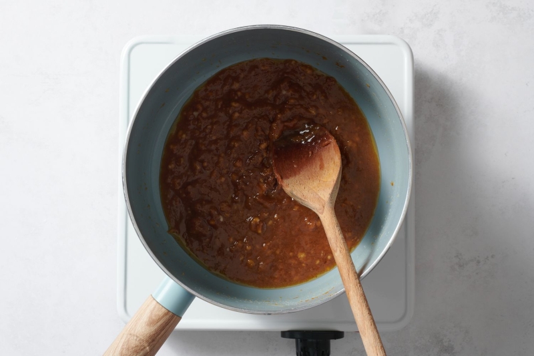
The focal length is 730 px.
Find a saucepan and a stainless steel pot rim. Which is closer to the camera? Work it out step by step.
Saucepan: at (150, 161), depth ≈ 56.0 cm
Stainless steel pot rim: at (286, 29), depth ≈ 50.3 cm
Compare the depths: 50.3 < 56.0
Answer: stainless steel pot rim
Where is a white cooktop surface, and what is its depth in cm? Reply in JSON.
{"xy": [325, 316], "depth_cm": 57.2}
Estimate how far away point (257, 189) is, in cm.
55.4
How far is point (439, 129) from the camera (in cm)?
60.9
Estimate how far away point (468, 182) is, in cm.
61.1
